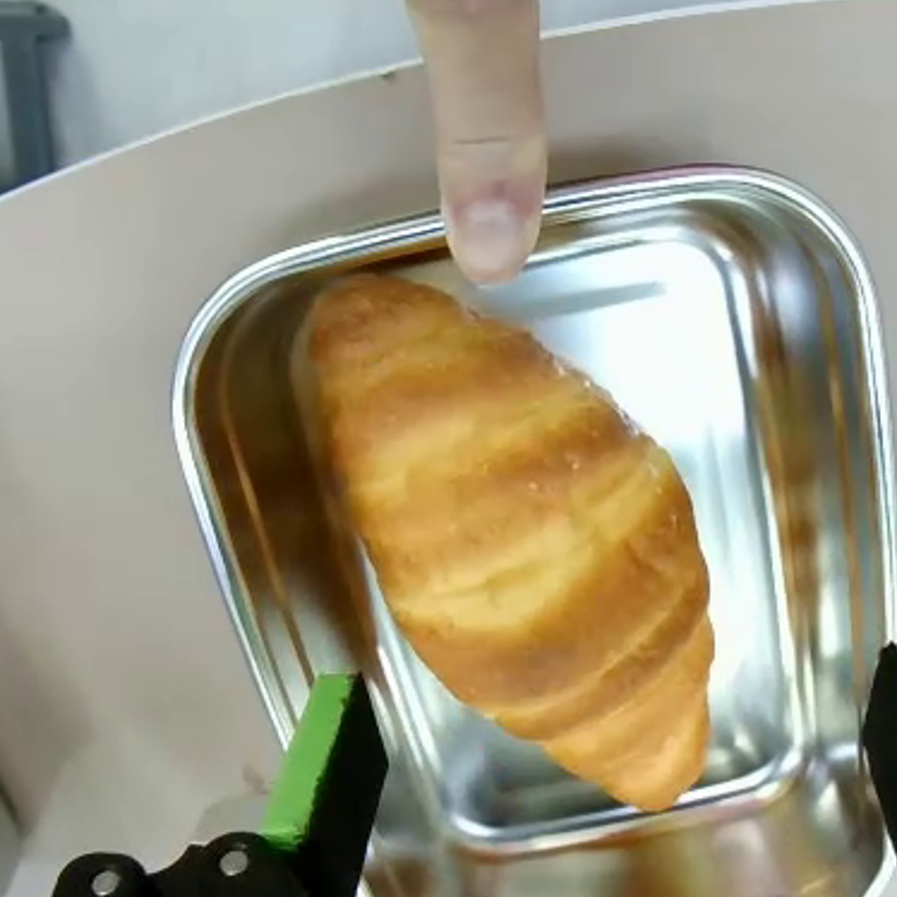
To reach the bread near column 507, row 536, the container near column 845, row 346 would have to move horizontally in the image, toward the left.
Looking at the image, the bread near column 507, row 536 is positioned relative to the container near column 845, row 346 in this vertical direction: down.
